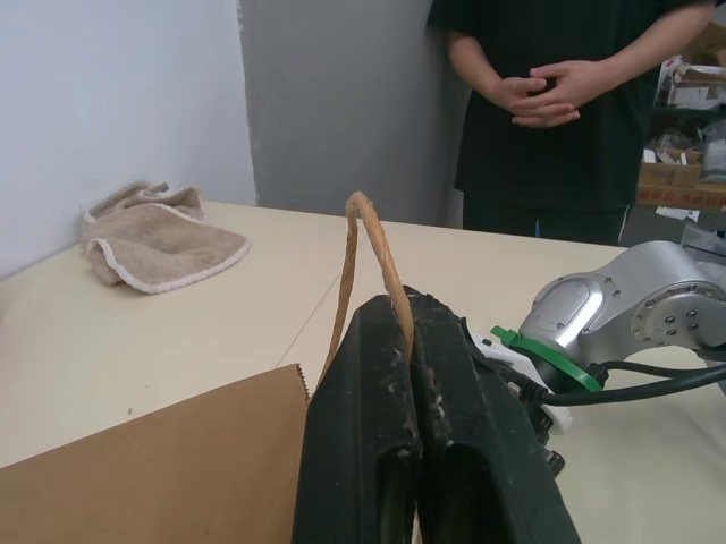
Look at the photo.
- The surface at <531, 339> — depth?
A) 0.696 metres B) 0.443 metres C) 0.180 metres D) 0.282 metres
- D) 0.282 metres
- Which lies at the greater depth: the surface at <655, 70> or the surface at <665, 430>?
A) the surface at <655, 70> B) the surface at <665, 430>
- A) the surface at <655, 70>
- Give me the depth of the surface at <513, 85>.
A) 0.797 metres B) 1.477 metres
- A) 0.797 metres
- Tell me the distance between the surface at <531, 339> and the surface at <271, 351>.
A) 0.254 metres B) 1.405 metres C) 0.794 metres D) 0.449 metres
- A) 0.254 metres
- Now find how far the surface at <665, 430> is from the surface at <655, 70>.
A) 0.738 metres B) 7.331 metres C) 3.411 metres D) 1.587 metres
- A) 0.738 metres
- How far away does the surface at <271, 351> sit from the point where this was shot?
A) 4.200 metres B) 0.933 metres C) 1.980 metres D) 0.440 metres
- D) 0.440 metres
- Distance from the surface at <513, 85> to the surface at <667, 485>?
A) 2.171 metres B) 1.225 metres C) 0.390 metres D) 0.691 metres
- D) 0.691 metres
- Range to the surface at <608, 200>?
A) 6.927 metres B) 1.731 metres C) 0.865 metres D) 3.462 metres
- C) 0.865 metres
